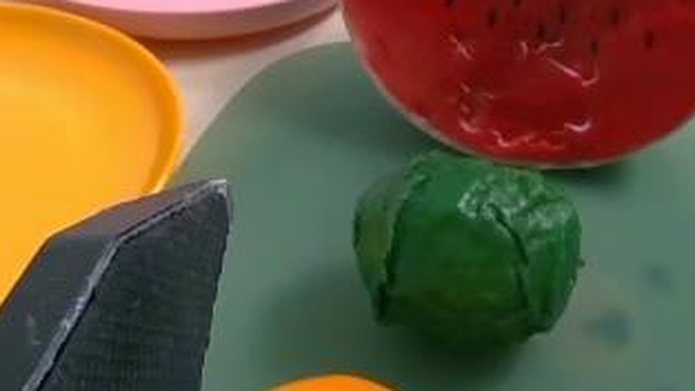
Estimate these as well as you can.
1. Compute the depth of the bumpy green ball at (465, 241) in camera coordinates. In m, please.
From where the picture was taken, the bumpy green ball at (465, 241) is about 0.229 m away.
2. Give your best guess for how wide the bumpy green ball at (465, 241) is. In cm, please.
A gripper closing on the bumpy green ball at (465, 241) needs an opening of about 6.2 cm.
